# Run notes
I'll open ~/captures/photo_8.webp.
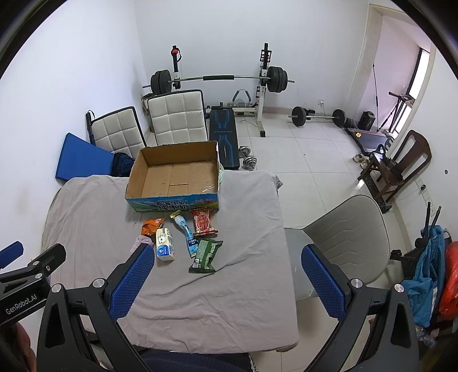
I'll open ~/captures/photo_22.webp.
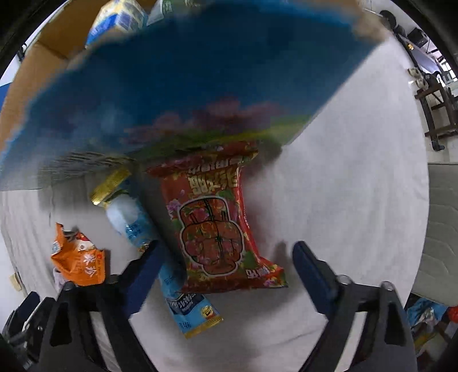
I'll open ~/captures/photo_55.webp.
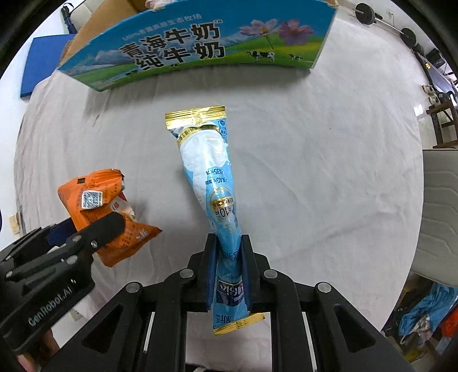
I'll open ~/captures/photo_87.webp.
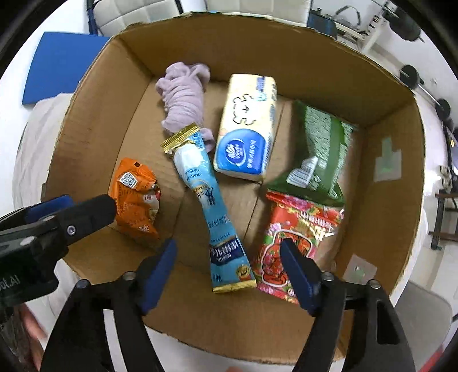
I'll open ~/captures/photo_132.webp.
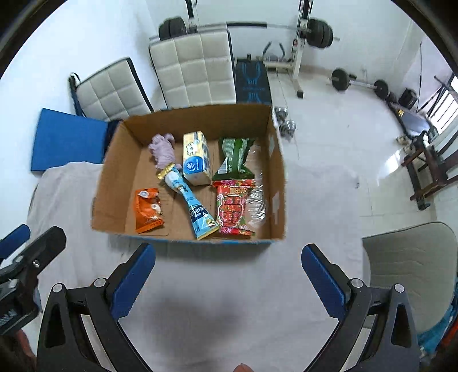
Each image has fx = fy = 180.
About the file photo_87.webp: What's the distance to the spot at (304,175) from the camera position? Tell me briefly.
0.138 m, roughly.
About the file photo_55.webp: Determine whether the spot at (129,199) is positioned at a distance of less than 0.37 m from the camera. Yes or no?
yes
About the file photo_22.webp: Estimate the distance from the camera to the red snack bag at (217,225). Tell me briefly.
Depth: 0.107 m.
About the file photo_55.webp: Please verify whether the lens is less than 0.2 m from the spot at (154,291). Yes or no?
yes
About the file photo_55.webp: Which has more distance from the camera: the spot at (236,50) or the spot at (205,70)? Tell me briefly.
That's the spot at (205,70).
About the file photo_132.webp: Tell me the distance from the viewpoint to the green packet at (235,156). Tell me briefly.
Roughly 0.324 m.
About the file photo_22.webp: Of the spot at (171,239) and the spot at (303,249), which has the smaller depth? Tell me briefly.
Should be the spot at (303,249).
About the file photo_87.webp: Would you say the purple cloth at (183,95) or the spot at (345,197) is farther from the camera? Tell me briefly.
That would be the spot at (345,197).
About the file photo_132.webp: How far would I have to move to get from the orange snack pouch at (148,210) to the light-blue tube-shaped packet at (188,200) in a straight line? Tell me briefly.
I'd say 0.088 m.
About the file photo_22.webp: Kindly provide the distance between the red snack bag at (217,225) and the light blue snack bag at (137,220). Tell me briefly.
~0.069 m
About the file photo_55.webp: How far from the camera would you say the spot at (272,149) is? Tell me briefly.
That's 0.182 m.
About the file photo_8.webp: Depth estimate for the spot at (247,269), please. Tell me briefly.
About 0.500 m from the camera.
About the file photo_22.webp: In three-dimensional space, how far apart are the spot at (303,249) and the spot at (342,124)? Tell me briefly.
0.106 m or so.
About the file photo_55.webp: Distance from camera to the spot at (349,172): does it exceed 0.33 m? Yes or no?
no
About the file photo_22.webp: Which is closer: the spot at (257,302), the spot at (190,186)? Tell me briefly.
The spot at (190,186), by the look of it.
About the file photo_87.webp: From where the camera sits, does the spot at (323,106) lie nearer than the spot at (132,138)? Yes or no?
yes
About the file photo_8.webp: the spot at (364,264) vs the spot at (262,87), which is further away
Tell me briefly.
The spot at (262,87) is the farther one.
